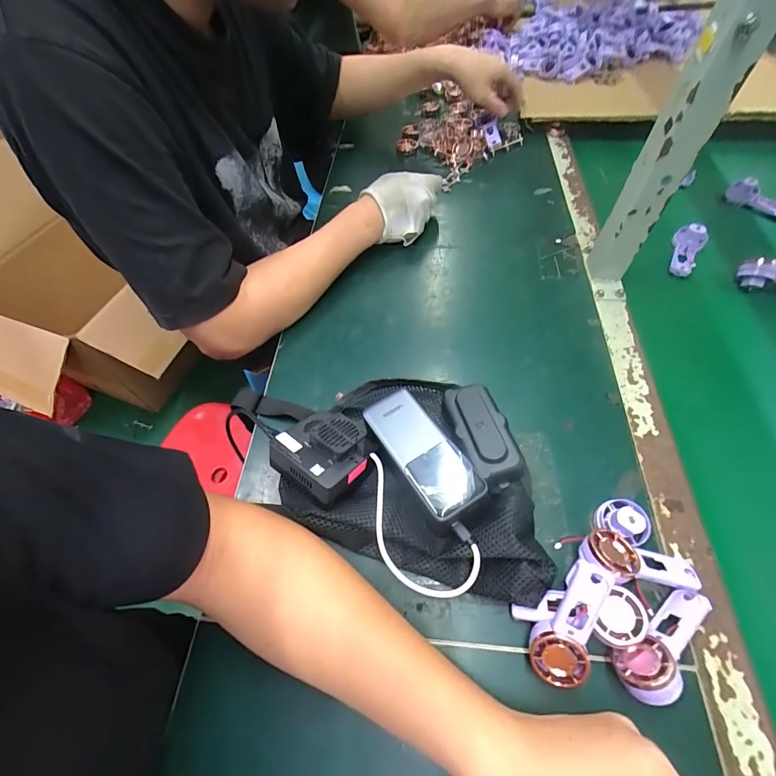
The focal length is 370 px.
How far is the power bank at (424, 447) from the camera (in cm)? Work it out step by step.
Edge pixels: (383, 398), (466, 509)
Real size: about 12.5 cm
Size in pixels = sqrt((466 - 383)^2 + (509 - 398)^2) = 139 px
Depth = focal length * real size / size in pixels = 370 * 12.5 / 139 = 33.3 cm
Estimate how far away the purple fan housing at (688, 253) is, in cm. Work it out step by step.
Edge pixels: (698, 223), (673, 275)
Real size: about 8.2 cm
Size in pixels = sqrt((698 - 673)^2 + (275 - 223)^2) = 58 px
Depth = focal length * real size / size in pixels = 370 * 8.2 / 58 = 52.3 cm
